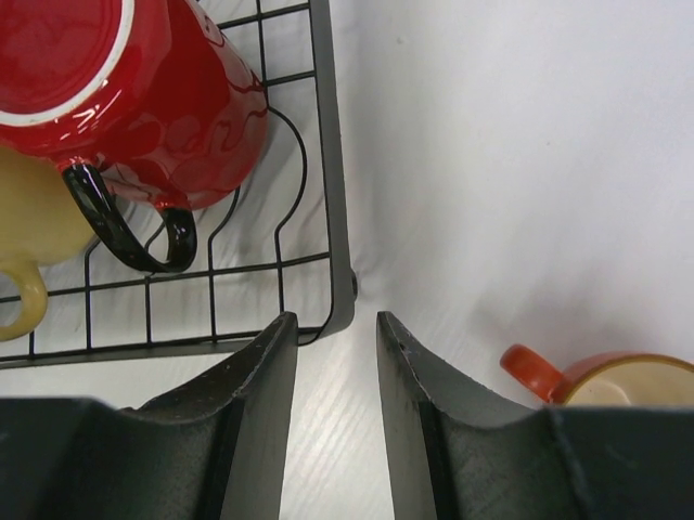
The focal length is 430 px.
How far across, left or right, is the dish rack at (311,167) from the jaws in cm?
left: 1.4

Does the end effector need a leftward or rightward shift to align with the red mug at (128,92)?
left

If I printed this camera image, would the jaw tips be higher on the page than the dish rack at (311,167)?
no

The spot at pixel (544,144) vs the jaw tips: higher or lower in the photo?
higher

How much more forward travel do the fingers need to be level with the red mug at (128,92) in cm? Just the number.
3.8

